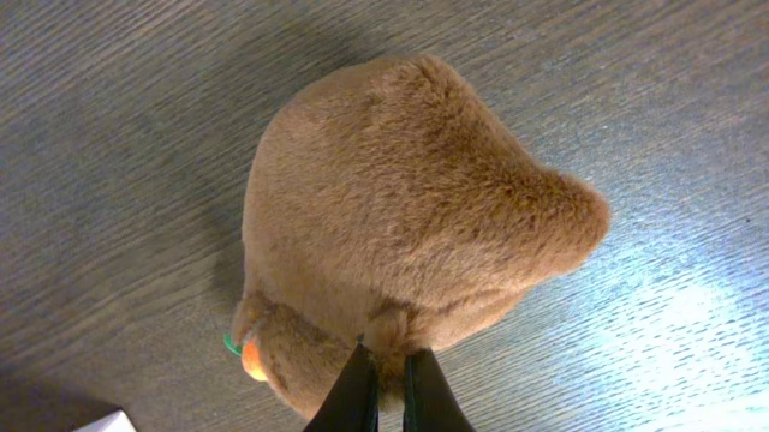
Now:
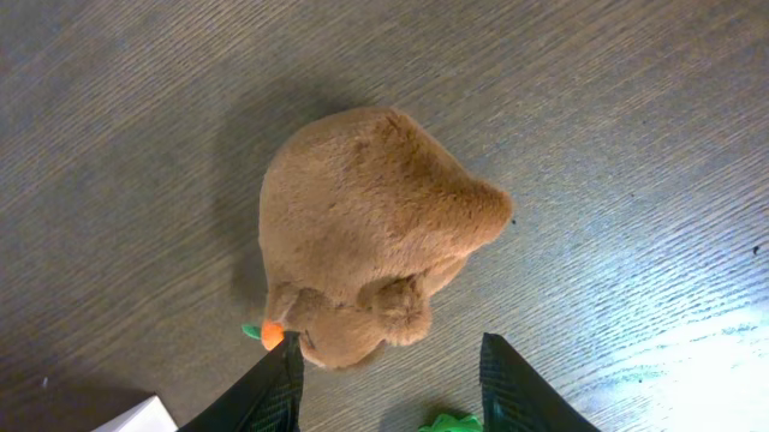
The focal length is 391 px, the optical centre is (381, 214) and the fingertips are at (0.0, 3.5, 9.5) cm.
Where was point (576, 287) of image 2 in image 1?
[653, 329]
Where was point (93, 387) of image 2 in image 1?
[45, 393]
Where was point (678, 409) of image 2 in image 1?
out of view
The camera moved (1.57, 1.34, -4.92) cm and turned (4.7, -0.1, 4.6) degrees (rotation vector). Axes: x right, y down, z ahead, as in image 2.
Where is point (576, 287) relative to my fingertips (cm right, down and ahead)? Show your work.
Same point in image 1: (653, 329)
Lens distortion: small
Without the rotation = (653, 329) rotated by (-4.7, 0.1, -4.6) degrees = (671, 342)
Disparity in x = 671 − 576 = 95 px
Pixels from centre = 671 − 381 = 290 px
Depth = (focal length × move right − pixels from centre × move ahead) / disparity = (391 × 1.57 − 290 × (-4.92)) / 95 = (613.87 − (-1426.8)) / 95 = 2040.67 / 95 = 21.5 cm
Right of the camera = (x − centre x) × depth / focal length = (576 − 381) × 21.5 / 391 = 10.7 cm
Down from the camera = (y − centre y) × depth / focal length = (287 − 214) × 21.5 / 391 = 4.0 cm
Offset = (right, down, depth) − fingertips = (10.7, 4.0, 21.5) − (0.0, 3.5, 9.5) = (10.7, 0.5, 12.0) cm
Between the fingers? no
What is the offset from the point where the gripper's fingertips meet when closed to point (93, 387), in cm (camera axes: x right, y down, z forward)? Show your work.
Same point in image 1: (45, 393)
Lens distortion: small
Without the rotation = (45, 393) rotated by (-4.7, 0.1, -4.6) degrees = (48, 461)
Disparity in y = 461 − 387 = 74 px
Pixels from centre = 461 − 214 = 247 px
Depth = (focal length × move down − pixels from centre × move ahead) / disparity = (391 × 1.34 − 247 × (-4.92)) / 74 = (523.94 − (-1215.24)) / 74 = 1739.18 / 74 = 23.5 cm
Right of the camera ≈ -17.5 cm
Down from the camera ≈ 10.5 cm
Offset = (right, down, depth) − fingertips = (-17.5, 10.5, 23.5) − (0.0, 3.5, 9.5) = (-17.5, 7.0, 14.0) cm
Between the fingers? no
